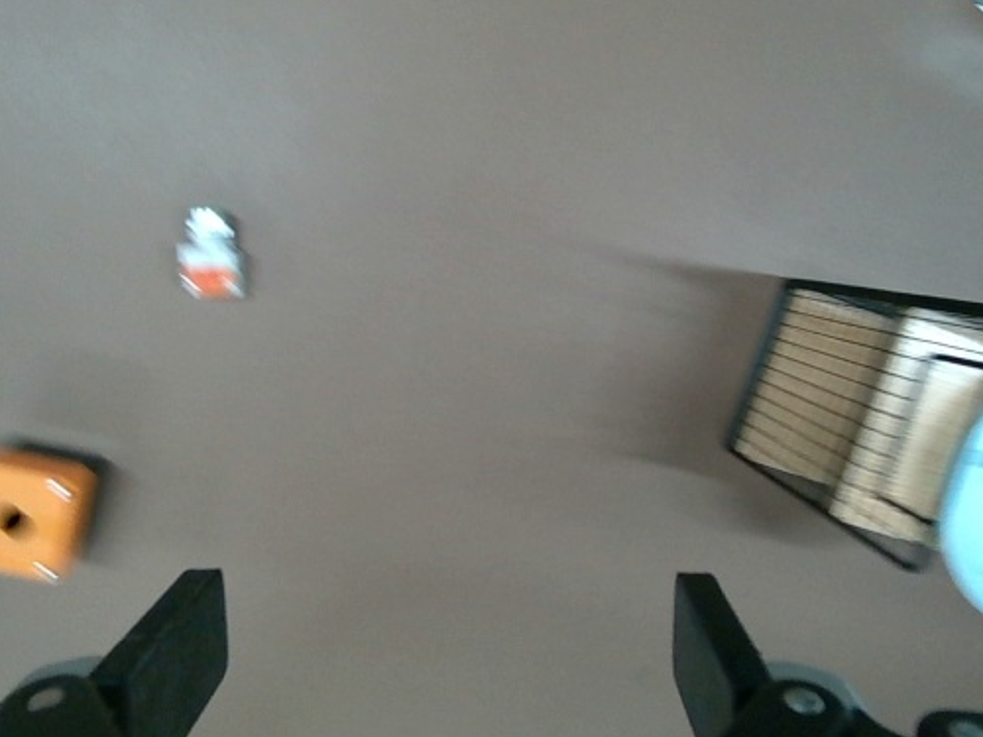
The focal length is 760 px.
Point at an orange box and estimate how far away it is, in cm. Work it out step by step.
Pixel: (26, 500)
Endpoints: (10, 572), (33, 449)
Size in pixels = √((33 - 10)² + (572 - 449)²) = 125 px
Actual size ≈ 8.9 cm
Depth = focal length × actual size / size in pixels = 760 × 8.9 / 125 = 54.1 cm
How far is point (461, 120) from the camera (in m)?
0.602
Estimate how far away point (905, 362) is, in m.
0.503
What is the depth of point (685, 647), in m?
0.140
